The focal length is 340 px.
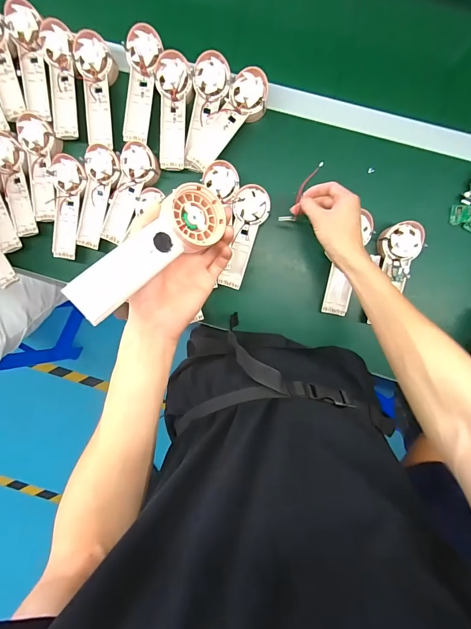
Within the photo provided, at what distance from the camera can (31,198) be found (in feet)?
2.075

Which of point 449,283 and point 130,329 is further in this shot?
point 449,283

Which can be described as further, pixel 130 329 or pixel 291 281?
pixel 291 281

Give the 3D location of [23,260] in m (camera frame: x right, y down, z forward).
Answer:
(-0.409, -0.105, 0.657)

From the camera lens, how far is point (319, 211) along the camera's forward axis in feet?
1.532

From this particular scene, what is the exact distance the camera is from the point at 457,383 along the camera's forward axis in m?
0.335

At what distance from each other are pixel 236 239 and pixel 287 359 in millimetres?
256

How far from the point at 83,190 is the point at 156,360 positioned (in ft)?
1.388

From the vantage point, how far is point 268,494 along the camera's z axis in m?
0.250

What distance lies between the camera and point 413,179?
24.65 inches

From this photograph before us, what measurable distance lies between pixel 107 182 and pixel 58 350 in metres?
1.009

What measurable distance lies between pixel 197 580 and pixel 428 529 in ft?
0.588

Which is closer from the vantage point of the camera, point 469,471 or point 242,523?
point 242,523

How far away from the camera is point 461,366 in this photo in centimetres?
34.3

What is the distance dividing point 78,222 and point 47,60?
0.923 ft

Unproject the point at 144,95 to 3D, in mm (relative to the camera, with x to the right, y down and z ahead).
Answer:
(-158, -380, 589)

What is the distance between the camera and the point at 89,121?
0.604 metres

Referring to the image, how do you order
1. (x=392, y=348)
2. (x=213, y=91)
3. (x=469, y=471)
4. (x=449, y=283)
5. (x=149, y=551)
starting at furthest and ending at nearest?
1. (x=449, y=283)
2. (x=213, y=91)
3. (x=392, y=348)
4. (x=469, y=471)
5. (x=149, y=551)

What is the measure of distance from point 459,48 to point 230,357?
1.053 m

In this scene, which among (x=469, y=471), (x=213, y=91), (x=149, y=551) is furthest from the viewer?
(x=213, y=91)

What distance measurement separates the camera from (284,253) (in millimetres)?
616

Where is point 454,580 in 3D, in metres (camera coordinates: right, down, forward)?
(0.132, 0.160, 0.204)

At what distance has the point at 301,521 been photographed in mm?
226
